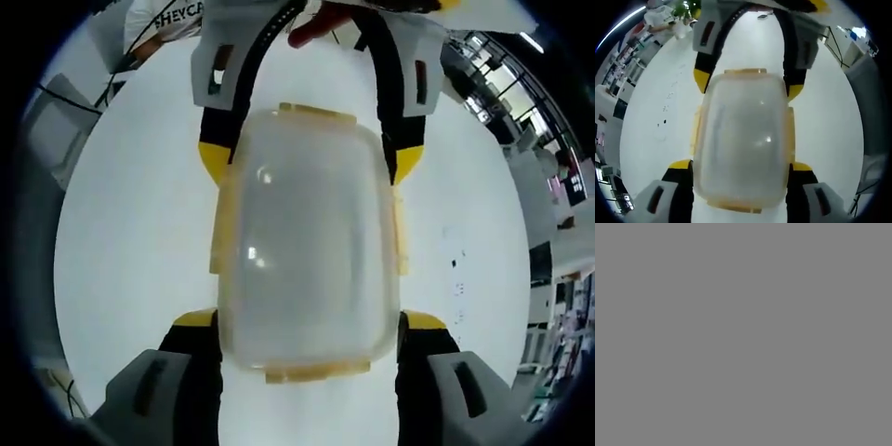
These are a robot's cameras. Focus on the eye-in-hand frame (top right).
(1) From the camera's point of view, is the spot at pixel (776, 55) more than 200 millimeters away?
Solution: Yes
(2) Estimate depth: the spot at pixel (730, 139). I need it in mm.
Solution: 149 millimeters
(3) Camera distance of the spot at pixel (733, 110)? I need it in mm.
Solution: 168 millimeters
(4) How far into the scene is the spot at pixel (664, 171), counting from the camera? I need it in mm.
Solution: 158 millimeters
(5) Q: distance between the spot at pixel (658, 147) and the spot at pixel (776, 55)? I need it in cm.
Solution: 41.7 centimeters
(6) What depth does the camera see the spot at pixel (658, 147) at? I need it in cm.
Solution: 18.6 centimeters
